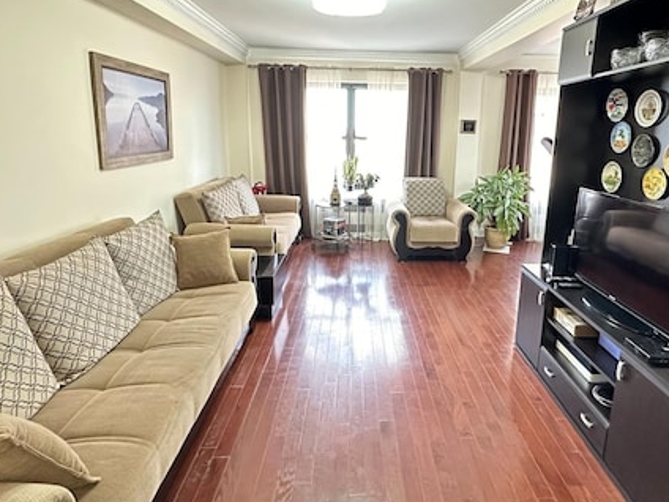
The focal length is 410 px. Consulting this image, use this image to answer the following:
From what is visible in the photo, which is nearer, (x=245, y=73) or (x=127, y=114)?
(x=127, y=114)

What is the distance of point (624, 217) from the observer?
193 cm

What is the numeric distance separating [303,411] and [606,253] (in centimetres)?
183

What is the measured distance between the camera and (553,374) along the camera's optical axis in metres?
2.33

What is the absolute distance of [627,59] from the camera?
176 centimetres

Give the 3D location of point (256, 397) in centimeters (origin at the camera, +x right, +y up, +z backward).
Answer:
(-42, -80, -247)

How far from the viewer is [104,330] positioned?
2.08 m

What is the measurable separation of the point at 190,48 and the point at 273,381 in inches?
137

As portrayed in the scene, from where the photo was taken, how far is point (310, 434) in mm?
2162

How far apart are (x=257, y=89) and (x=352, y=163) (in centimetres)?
158

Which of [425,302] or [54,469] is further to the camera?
[425,302]

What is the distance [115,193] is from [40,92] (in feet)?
3.01

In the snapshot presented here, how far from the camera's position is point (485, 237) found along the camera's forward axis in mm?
5227

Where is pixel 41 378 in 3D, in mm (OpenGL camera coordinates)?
(-1082, -459, -1704)

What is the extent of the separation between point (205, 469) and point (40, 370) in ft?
2.62

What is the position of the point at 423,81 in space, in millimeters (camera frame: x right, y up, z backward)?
(1184, 2231, -5054)

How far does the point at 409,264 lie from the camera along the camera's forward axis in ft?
15.6

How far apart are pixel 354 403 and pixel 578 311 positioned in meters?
1.29

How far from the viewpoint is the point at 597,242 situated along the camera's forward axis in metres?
2.15

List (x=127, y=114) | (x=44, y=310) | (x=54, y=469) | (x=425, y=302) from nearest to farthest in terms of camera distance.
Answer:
(x=54, y=469) < (x=44, y=310) < (x=127, y=114) < (x=425, y=302)

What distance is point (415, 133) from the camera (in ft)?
17.3

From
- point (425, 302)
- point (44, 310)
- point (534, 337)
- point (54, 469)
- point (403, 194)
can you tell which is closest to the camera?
point (54, 469)
